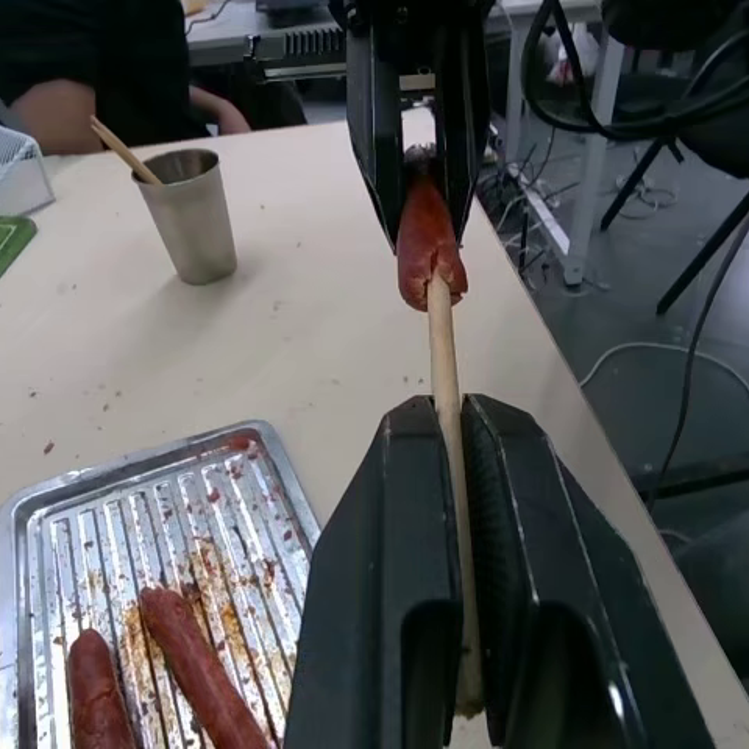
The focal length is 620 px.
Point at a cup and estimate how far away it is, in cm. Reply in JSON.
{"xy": [191, 212], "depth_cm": 44.7}
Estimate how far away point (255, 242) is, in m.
0.529
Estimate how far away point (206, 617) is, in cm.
26.4
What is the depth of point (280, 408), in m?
0.371
